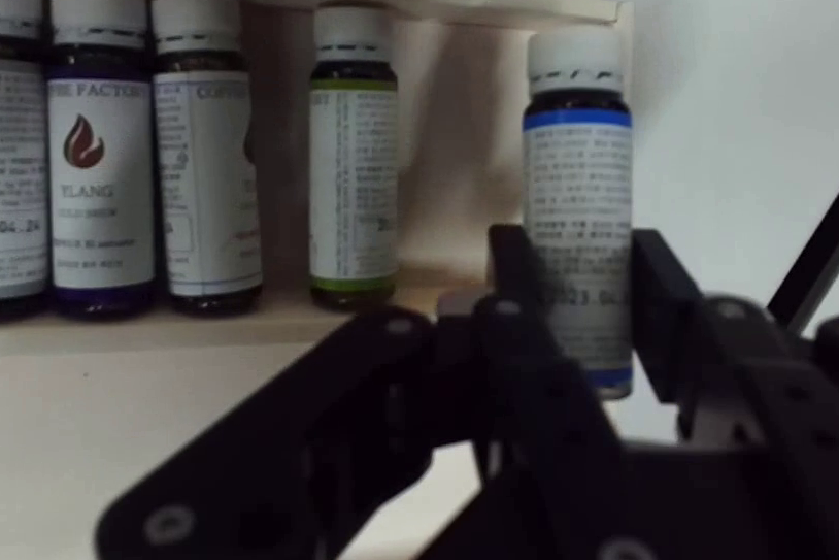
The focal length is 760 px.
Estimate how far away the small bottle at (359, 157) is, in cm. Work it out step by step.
Actual size ≈ 2.2 cm
Endpoints: (310, 157), (396, 157)
Size in pixels = 396 − 310 = 86 px
Depth = focal length × actual size ÷ size in pixels = 760 × 2.2 ÷ 86 = 19.4 cm
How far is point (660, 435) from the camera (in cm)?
26.1
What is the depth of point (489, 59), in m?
0.227
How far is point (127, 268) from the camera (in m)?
0.184
